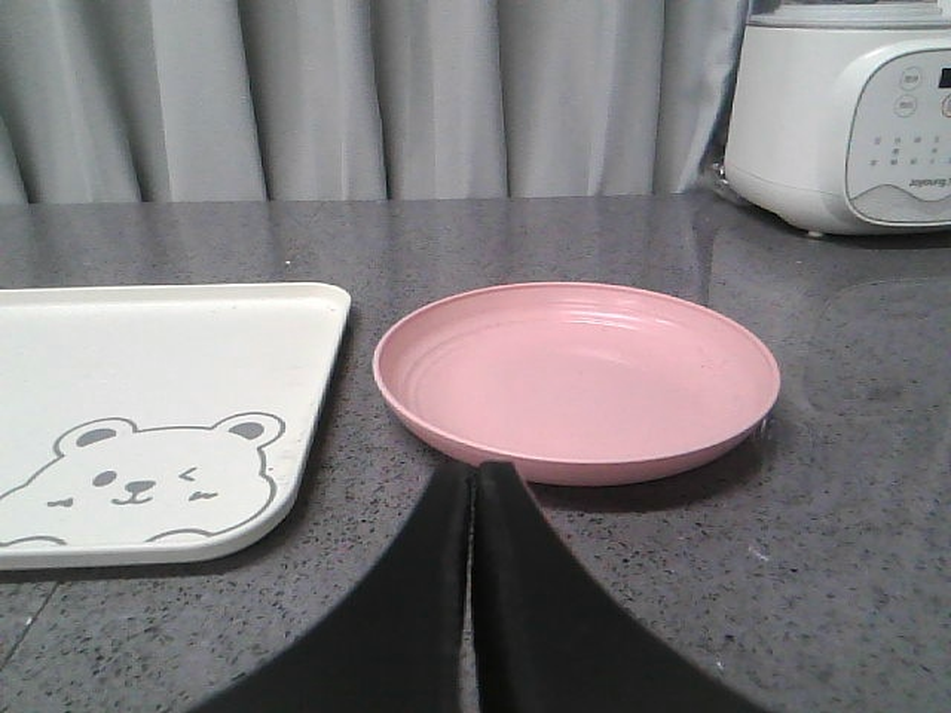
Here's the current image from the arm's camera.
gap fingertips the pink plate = 0.275 metres
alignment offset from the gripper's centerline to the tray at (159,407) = 0.157 metres left; 0.098 metres down
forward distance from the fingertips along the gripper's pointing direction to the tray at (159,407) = 0.237 metres
